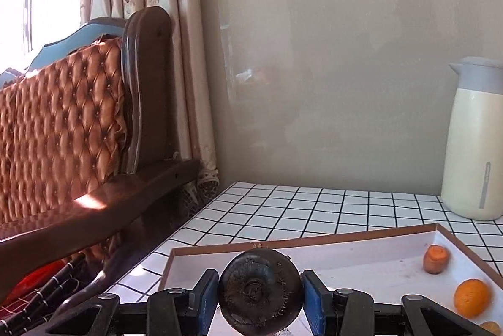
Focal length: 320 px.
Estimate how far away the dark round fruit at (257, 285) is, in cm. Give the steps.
Actual size ≈ 3.9 cm
Edge pixels: (246, 251), (274, 334)
Size in the image = √((274 - 246)² + (334 - 251)²) = 88 px
Distance from the camera = focal length × actual size / size in the image = 320 × 3.9 / 88 = 14.2 cm
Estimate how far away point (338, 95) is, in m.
0.595
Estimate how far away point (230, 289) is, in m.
0.134
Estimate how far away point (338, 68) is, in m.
0.574
